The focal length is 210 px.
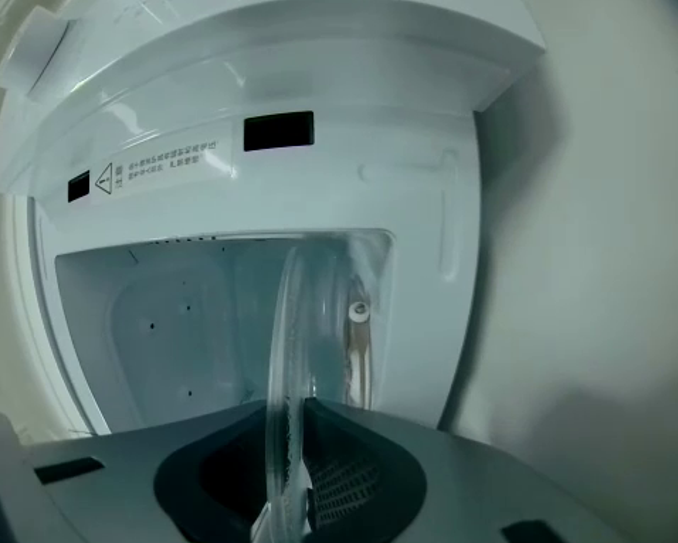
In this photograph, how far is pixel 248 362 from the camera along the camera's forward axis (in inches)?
12.49

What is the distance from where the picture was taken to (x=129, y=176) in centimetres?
5.3

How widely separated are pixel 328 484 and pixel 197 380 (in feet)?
0.748

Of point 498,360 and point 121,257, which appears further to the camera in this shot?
point 121,257

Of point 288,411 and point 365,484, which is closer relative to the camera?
point 365,484

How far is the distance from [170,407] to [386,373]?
23.1cm

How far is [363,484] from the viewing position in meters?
0.060

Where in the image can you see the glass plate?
(284, 399)

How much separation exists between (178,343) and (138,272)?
3.86 inches

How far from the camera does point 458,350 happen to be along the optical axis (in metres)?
0.074

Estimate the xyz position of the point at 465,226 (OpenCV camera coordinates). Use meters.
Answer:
(0.040, -0.015, 0.065)

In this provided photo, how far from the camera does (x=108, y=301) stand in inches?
3.86

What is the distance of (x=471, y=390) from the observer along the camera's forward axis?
0.289ft

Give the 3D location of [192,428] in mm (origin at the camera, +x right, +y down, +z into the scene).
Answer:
(-51, 56, 53)

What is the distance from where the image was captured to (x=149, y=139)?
0.053 metres

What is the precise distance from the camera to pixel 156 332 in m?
0.155

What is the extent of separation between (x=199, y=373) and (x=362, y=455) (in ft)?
0.826

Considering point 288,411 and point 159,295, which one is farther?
point 159,295
